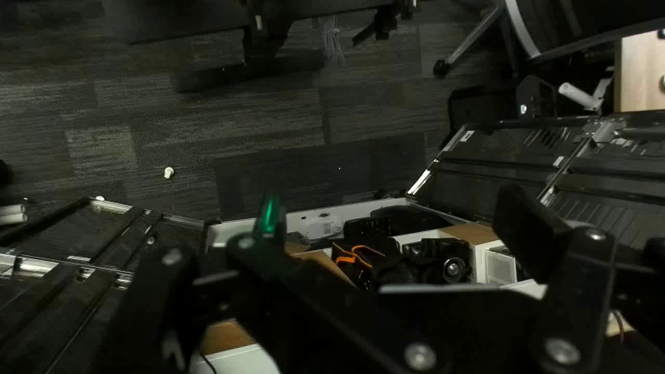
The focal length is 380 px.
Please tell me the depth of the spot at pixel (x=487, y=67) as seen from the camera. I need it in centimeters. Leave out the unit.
201.1
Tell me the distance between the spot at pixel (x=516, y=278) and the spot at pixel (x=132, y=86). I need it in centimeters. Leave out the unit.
152.9
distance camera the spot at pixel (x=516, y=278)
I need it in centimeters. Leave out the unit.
99.0
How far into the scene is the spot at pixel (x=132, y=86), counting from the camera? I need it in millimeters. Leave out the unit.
1527
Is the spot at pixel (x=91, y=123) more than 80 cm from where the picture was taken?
Yes.
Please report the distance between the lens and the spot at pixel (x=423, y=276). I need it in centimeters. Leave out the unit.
105.9
